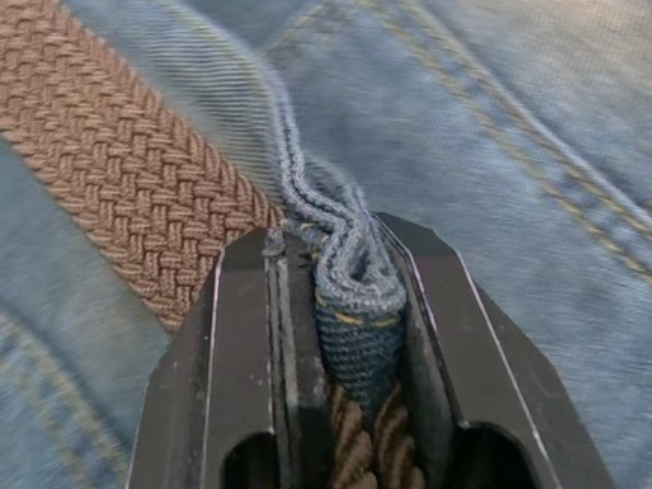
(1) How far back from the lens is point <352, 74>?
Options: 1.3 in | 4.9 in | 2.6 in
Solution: 4.9 in
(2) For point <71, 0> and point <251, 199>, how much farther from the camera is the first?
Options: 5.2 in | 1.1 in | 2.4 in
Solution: 1.1 in
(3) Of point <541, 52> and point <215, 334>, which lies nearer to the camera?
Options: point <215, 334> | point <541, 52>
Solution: point <215, 334>
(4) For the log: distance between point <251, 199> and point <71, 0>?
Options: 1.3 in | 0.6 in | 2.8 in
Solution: 2.8 in
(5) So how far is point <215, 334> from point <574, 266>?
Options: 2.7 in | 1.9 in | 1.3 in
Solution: 2.7 in
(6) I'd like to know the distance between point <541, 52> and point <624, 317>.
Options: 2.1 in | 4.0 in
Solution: 2.1 in
